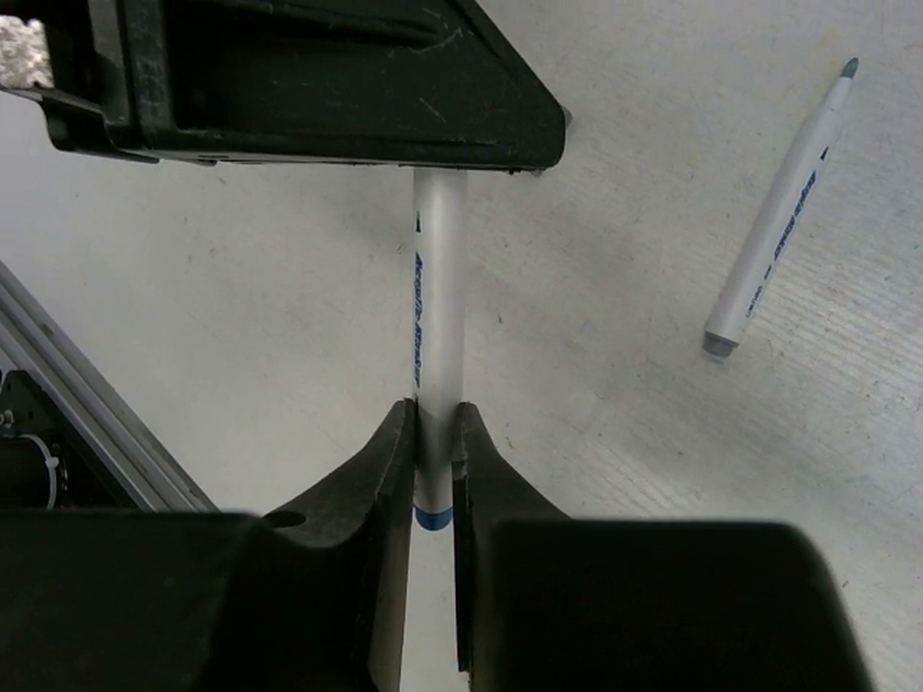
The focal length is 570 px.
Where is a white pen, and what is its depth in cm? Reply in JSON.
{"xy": [809, 152], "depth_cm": 19.9}
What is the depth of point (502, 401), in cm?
26.4
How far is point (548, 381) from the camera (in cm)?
25.3
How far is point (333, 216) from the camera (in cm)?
31.0
